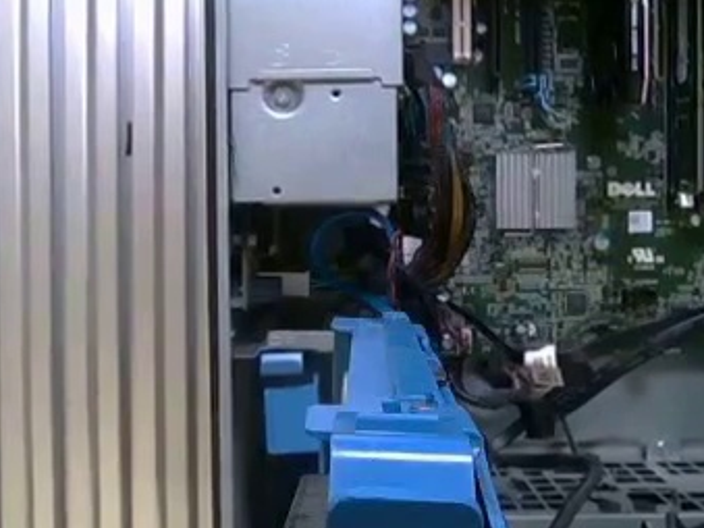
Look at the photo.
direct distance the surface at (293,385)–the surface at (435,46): 22 cm
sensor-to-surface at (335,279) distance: 38 cm
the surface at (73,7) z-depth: 47 cm
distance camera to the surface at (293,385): 32 cm
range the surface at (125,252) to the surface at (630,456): 31 cm
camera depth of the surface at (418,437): 12 cm
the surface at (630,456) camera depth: 48 cm
